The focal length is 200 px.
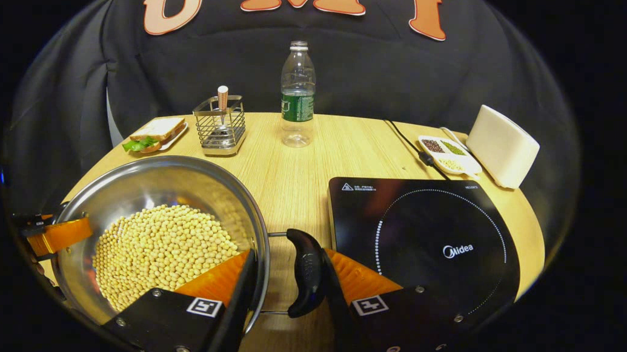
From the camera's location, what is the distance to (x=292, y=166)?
31.6 centimetres

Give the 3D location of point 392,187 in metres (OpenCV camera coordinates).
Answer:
(0.098, 0.017, 0.226)

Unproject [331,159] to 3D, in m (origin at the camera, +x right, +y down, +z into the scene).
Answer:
(0.033, -0.033, 0.341)

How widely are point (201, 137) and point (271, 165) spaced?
15.3cm

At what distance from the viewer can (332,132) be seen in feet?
1.40

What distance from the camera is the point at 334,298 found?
82mm

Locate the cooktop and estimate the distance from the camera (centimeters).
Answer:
(423, 237), 16.9 centimeters

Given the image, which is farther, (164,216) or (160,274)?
(164,216)

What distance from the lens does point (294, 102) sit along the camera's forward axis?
30.7cm

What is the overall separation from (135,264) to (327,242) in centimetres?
22.3

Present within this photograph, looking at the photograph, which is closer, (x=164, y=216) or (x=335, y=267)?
(x=335, y=267)

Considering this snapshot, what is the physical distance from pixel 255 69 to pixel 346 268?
1.827ft

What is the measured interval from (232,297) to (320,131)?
399 mm

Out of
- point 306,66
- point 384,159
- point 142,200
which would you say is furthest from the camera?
point 384,159

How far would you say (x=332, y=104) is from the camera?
0.54m

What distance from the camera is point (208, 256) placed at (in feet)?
0.53

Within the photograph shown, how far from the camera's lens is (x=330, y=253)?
0.438 ft

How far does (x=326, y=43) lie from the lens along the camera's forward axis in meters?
0.40
